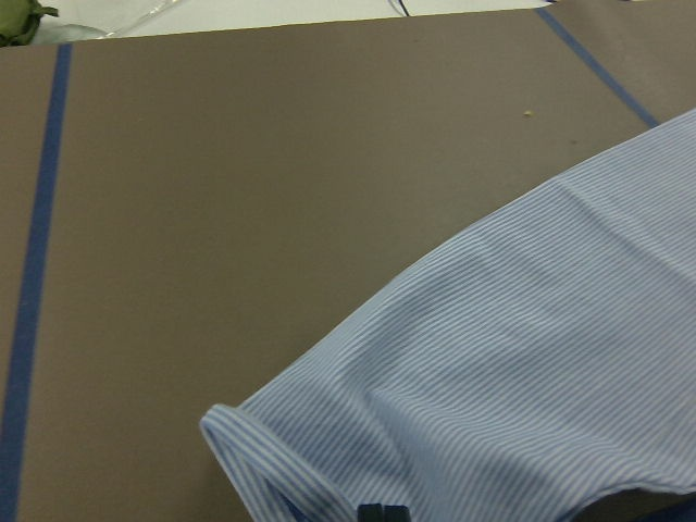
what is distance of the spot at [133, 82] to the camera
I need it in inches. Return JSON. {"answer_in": 14}
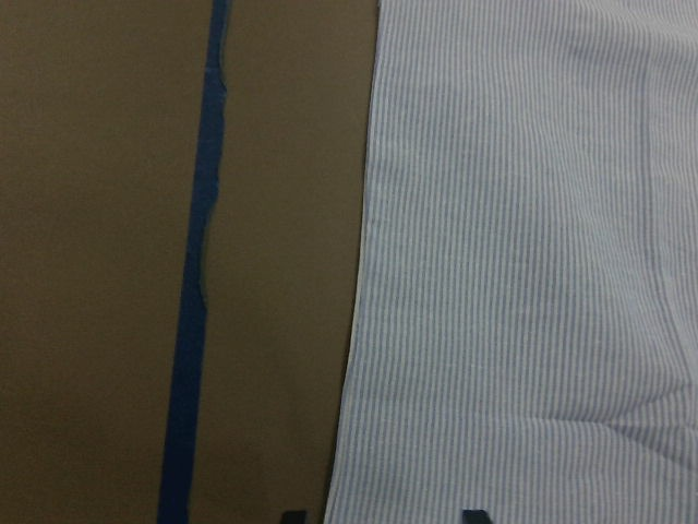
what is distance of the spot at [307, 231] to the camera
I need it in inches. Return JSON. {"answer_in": 8}
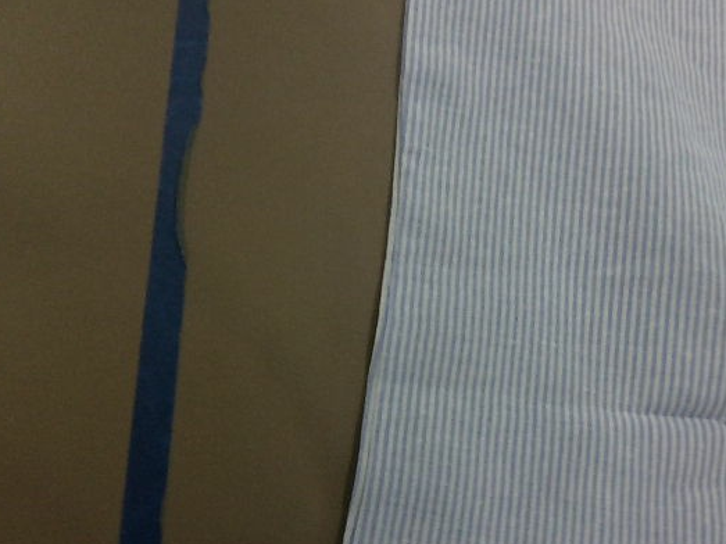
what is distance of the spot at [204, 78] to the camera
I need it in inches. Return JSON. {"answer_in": 7}
